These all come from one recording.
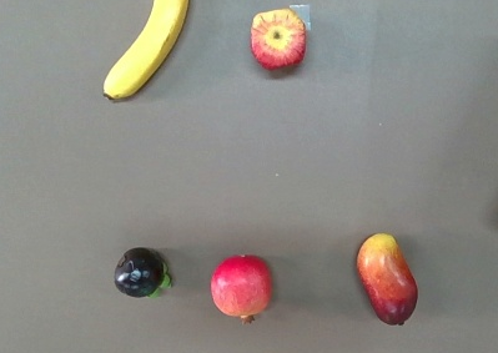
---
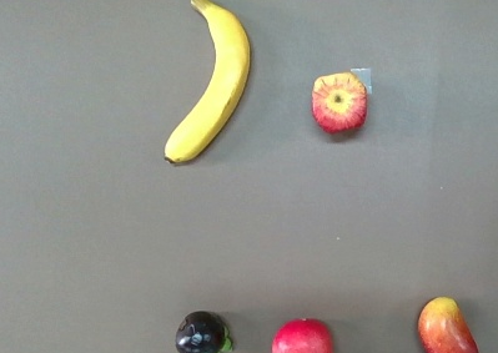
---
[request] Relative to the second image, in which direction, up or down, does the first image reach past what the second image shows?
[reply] Down.
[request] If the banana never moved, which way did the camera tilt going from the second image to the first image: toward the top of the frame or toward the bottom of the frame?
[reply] Toward the bottom of the frame.
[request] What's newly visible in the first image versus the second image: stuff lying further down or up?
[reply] Down.
